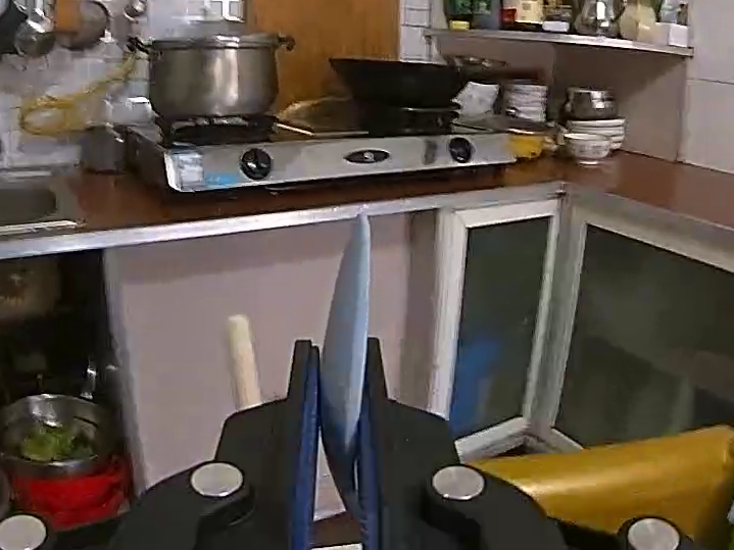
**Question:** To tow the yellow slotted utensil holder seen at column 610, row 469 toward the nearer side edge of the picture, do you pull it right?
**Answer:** Yes.

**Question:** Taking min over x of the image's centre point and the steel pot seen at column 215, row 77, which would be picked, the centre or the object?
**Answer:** The object.

